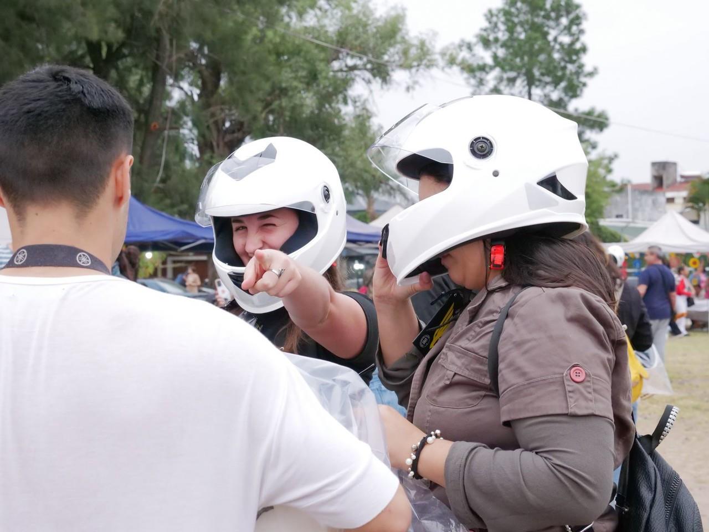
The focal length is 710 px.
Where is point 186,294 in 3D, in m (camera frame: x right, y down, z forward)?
(-3.17, 0.54, 13.48)

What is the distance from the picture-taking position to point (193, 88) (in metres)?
18.9

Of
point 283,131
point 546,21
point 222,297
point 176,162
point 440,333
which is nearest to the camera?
point 440,333

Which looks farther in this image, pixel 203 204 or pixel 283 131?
pixel 283 131

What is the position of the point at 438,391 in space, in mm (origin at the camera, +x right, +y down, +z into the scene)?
(187, 280, 1591)

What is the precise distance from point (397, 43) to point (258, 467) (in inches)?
958

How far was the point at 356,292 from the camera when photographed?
2.32 m

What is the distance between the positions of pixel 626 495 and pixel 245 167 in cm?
148

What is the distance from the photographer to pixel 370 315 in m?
2.08

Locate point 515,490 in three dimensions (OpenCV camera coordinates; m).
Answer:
(0.32, 0.44, 1.39)

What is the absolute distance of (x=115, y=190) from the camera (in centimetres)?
130

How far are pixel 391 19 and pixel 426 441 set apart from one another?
24320 millimetres

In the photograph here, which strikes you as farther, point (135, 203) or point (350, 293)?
point (135, 203)

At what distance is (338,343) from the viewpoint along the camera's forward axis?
2.02 metres

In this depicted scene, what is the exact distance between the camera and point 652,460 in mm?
1734

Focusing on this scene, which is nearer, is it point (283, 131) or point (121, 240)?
point (121, 240)

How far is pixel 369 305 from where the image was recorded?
6.97ft

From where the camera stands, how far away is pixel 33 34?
1099 cm

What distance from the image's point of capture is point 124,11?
1267 centimetres

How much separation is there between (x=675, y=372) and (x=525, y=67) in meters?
25.0

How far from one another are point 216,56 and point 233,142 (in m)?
6.34

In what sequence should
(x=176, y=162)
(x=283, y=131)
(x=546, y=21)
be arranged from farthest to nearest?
1. (x=546, y=21)
2. (x=283, y=131)
3. (x=176, y=162)

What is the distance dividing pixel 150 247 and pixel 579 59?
2721 centimetres
